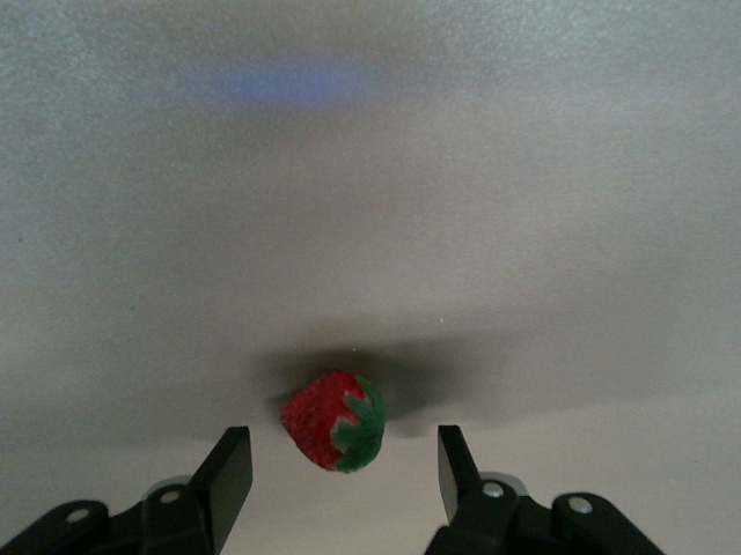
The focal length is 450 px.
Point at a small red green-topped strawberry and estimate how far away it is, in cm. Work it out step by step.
Pixel: (336, 422)
Edges: (311, 382), (368, 462)
Apparent size = √((368 − 311)² + (462 − 382)²) = 98 px
Actual size ≈ 3.2 cm
Distance = focal length × actual size / apparent size = 450 × 3.2 / 98 = 14.7 cm
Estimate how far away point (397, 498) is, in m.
0.201
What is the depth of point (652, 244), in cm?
13.9
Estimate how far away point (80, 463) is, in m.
0.185
